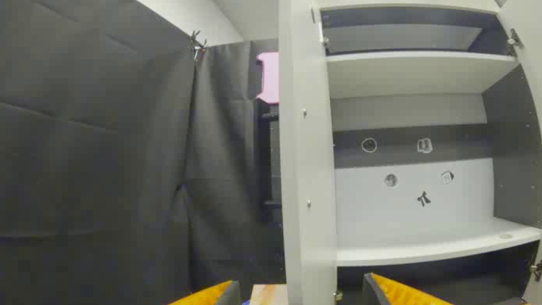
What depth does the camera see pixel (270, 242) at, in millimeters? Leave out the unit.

1080

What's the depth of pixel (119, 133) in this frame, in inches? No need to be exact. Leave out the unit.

34

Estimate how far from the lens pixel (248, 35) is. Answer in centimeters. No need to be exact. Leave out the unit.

307

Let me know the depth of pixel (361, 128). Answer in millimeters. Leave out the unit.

743

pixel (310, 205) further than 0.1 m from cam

yes

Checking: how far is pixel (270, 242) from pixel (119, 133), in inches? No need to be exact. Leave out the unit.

33

